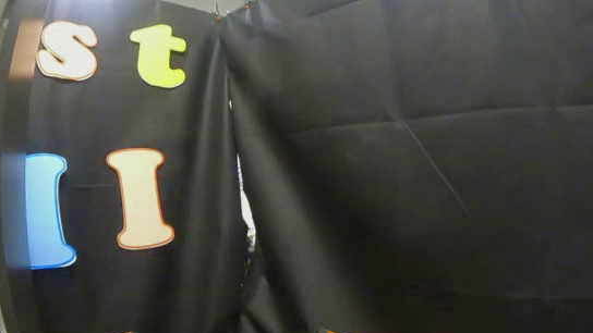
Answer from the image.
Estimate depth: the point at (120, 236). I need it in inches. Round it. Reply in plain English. The estimated depth of the point at (120, 236) from the camera is 32 in.
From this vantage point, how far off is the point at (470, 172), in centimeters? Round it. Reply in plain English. The z-distance from the camera to the point at (470, 172) is 60 cm.
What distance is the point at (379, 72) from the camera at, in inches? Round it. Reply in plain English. The point at (379, 72) sits 29 in from the camera.
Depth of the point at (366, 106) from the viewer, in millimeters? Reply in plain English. Along the camera's viewing axis, the point at (366, 106) is 758 mm out.
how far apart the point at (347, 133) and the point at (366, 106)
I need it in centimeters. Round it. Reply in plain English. A straight line from the point at (347, 133) to the point at (366, 106) would be 8 cm long.
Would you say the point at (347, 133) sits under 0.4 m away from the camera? No.
